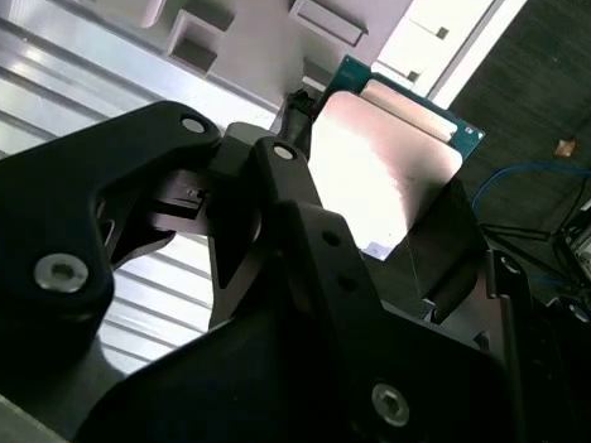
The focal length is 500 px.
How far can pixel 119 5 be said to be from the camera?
231 mm

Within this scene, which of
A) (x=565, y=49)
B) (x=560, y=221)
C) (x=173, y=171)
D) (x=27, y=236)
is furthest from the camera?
(x=560, y=221)

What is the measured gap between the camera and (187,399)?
0.065 metres

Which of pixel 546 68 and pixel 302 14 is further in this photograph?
pixel 546 68

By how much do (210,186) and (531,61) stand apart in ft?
4.166

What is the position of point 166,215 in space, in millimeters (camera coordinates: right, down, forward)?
(-28, -1, 112)

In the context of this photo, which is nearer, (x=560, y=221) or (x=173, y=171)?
(x=173, y=171)

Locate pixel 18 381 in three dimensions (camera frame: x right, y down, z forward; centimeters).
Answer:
(-3.4, 2.0, 6.4)

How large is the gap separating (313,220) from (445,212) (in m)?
0.070

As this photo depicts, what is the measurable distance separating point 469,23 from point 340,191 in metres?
0.271

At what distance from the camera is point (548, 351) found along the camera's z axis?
92mm

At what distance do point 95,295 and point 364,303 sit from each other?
0.039 meters

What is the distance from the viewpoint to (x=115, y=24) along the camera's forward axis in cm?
37.2

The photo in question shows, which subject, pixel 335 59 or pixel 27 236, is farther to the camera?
pixel 335 59

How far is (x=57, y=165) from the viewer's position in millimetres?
84

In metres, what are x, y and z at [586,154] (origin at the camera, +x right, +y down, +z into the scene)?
(0.784, -0.179, 1.287)

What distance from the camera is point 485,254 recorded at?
0.127m

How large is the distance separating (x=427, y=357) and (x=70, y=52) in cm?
39.7

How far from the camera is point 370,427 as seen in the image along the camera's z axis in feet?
0.204

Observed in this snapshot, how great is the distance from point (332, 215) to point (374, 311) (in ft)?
0.079

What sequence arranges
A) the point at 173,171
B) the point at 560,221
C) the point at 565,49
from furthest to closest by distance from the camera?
the point at 560,221 > the point at 565,49 > the point at 173,171

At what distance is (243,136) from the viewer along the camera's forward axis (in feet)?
0.410

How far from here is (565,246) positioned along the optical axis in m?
1.278
